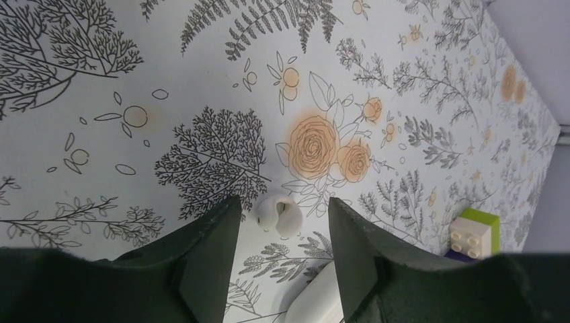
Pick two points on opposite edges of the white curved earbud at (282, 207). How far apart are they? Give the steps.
Physical span: about 2.0 cm
Edges: (274, 228), (287, 195)
Span in pixels = sqrt((287 - 274)^2 + (228 - 195)^2) = 35 px
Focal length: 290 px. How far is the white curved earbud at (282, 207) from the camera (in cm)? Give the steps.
Distance from the camera = focal length * physical span / span in pixels = 290 * 2.0 / 35 = 16.6 cm
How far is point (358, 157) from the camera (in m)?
0.202
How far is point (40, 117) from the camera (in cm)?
10.2
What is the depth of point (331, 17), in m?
0.168
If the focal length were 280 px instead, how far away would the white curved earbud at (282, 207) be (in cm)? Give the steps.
Distance from the camera = focal length * physical span / span in pixels = 280 * 2.0 / 35 = 16.0 cm
